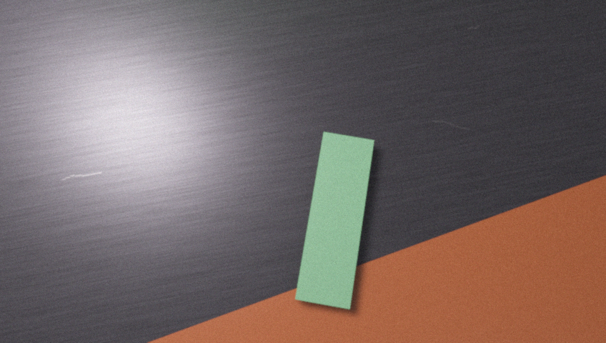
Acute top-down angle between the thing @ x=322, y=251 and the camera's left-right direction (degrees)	80°
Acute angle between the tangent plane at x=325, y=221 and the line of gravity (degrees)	90°
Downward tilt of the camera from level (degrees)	78°
